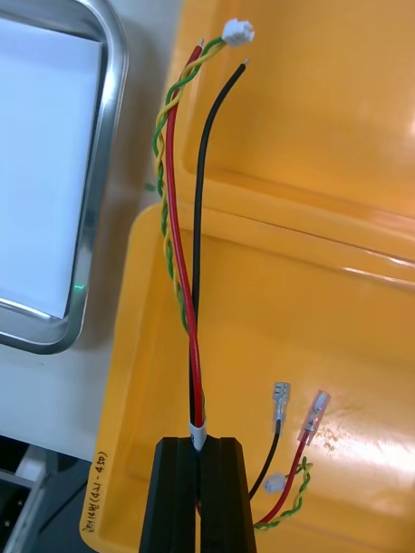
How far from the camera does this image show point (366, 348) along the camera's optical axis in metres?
0.29

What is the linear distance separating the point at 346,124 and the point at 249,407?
0.780ft

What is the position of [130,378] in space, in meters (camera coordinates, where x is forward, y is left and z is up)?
(0.243, 0.053, -0.070)

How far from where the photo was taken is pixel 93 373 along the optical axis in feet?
1.07

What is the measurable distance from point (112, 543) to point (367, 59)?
1.352 ft

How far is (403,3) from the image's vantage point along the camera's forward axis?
0.707ft

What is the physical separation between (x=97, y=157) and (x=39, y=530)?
0.65 m

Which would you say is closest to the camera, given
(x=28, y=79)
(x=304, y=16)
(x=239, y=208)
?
(x=239, y=208)

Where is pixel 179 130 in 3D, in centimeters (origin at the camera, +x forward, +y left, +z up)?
(18.8, 1.5, 7.7)

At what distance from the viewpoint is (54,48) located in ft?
0.78

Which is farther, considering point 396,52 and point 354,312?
point 354,312

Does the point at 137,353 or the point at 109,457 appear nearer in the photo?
the point at 137,353

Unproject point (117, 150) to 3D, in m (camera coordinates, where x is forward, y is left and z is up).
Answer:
(0.261, 0.066, 0.093)

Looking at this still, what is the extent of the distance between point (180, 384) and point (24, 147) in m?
0.23

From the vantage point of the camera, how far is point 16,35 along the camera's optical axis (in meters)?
0.24

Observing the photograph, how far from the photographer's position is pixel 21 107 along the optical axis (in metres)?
0.25

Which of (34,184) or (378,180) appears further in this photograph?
(34,184)

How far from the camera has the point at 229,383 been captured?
1.017ft

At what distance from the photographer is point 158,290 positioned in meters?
0.26

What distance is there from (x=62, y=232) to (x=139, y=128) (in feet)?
0.33

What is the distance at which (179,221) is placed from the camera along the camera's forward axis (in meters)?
0.20

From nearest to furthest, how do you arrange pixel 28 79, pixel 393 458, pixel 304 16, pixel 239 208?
1. pixel 239 208
2. pixel 304 16
3. pixel 28 79
4. pixel 393 458

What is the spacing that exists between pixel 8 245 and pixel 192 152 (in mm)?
181
